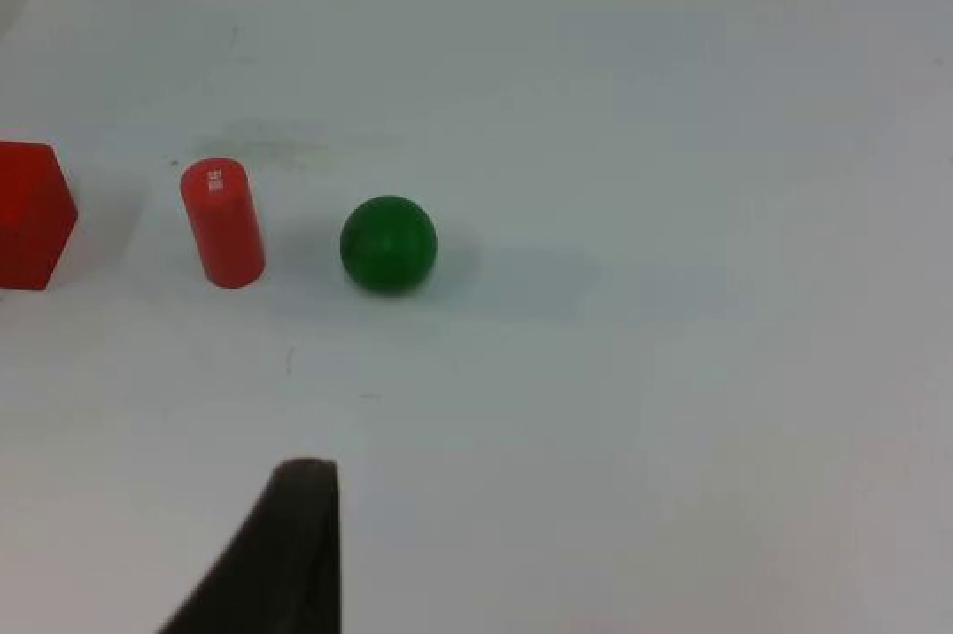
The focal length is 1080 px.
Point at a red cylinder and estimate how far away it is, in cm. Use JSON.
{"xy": [215, 183], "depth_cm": 45.3}
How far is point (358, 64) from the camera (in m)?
0.591
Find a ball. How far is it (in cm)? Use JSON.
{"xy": [388, 243], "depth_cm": 46.3}
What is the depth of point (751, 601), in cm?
39.0
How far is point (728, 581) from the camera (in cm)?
39.5
